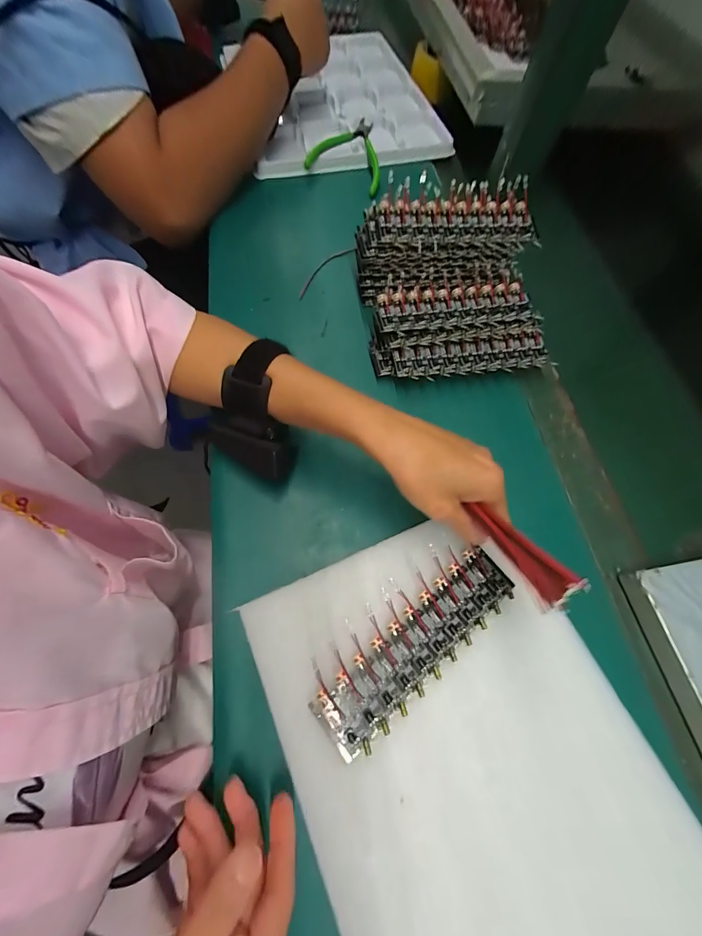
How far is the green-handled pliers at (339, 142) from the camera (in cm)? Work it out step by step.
Edge pixels: (371, 123), (371, 198)
Real size parallel to the image plane ≈ 10.0 cm
Size in the image = 198 - 123 = 75 px
Focal length ≈ 350 px
Depth = focal length · real size / size in the image = 350 · 10.0 / 75 = 46.7 cm
